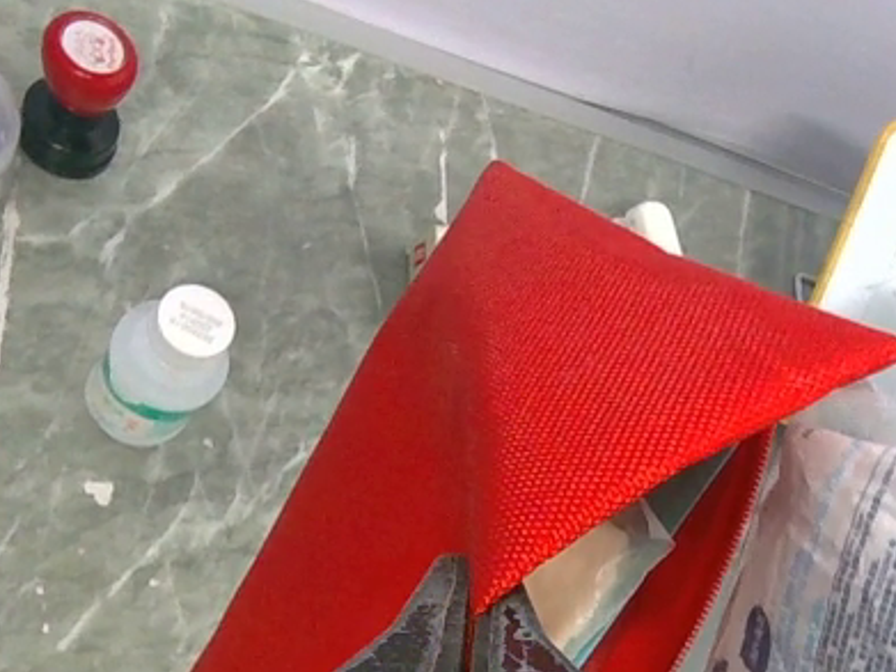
Verify: width of the small white bottle seen at column 166, row 363 > 2 centimeters? Write 1 for yes and 0 for no.
Answer:
1
